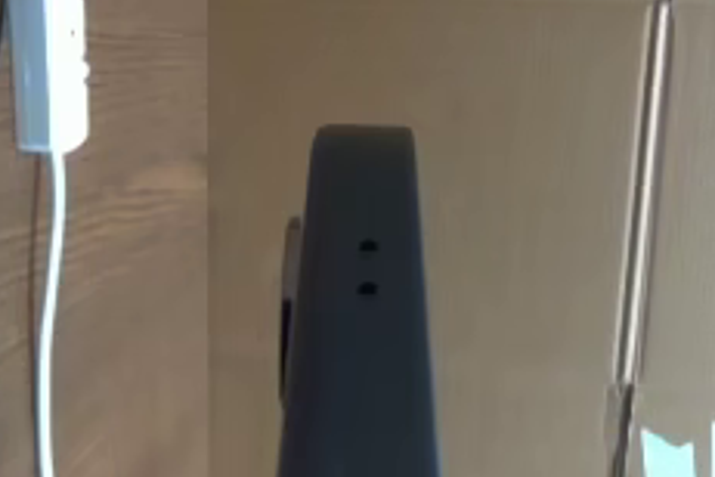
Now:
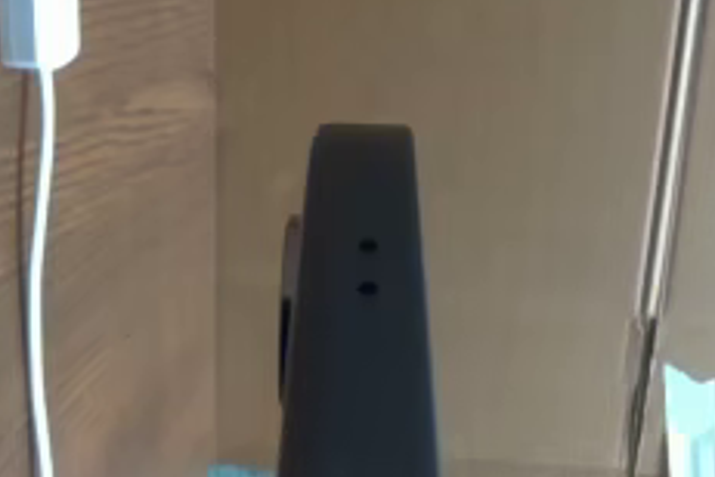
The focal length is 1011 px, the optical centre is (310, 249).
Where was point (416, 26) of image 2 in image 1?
[398, 110]
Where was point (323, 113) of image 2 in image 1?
hidden
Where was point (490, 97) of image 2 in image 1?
[469, 176]
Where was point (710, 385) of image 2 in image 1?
[686, 449]
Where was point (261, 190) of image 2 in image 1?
[252, 266]
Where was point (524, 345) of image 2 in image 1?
[507, 413]
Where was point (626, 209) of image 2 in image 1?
[600, 280]
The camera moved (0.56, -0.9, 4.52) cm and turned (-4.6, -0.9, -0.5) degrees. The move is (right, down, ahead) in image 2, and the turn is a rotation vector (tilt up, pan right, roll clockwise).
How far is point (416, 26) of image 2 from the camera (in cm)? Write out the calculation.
Same point in image 1: (398, 110)
Lens distortion: small
Without the rotation = (398, 110) rotated by (4.6, 0.9, 0.5) degrees = (417, 27)
Parallax in x = 417 - 416 = 1 px, too small to triangulate
Depth by eye: about 93.5 cm
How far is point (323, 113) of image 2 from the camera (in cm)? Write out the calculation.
Same point in image 1: hidden, so can't triangulate
Depth by eye: about 97.4 cm
